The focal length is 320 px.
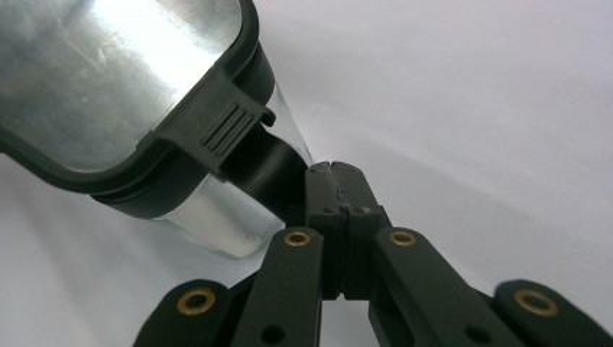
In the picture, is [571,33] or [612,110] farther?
[571,33]

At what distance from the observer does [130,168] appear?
9.1 centimetres

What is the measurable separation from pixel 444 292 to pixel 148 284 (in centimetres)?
16.6

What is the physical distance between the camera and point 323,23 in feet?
0.73

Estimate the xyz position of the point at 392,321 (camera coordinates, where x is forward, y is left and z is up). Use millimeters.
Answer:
(66, -18, -31)

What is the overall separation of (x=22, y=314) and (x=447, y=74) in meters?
0.29

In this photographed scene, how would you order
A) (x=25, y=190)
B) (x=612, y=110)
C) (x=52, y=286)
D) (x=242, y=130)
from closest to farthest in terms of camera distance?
(x=242, y=130), (x=612, y=110), (x=52, y=286), (x=25, y=190)

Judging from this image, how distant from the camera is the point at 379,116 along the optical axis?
173 mm

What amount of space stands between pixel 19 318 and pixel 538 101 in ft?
1.02

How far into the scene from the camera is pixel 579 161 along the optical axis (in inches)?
5.19

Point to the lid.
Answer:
(123,80)

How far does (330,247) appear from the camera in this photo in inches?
3.05

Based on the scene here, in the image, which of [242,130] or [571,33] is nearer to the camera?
[242,130]

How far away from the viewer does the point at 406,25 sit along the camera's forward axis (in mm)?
197

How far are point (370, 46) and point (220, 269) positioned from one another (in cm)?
15.9

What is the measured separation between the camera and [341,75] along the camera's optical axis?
195 millimetres

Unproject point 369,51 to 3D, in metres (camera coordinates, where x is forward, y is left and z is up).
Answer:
(0.197, -0.040, 0.077)

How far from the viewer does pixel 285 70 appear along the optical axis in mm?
212
